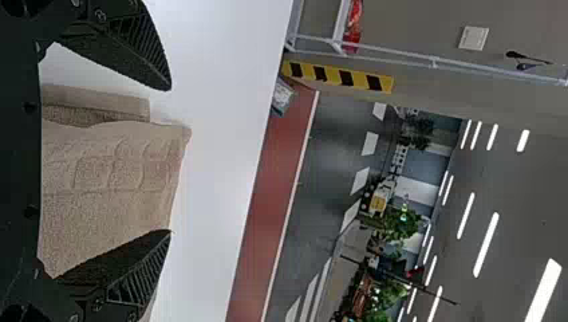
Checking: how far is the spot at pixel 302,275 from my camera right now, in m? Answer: Approximately 4.564 m
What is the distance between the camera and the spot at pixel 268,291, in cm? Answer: Approximately 329.1 cm
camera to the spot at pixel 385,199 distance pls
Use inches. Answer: Approximately 327.1 in
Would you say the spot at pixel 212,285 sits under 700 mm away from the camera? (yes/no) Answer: Yes
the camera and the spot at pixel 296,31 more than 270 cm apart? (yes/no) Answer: No
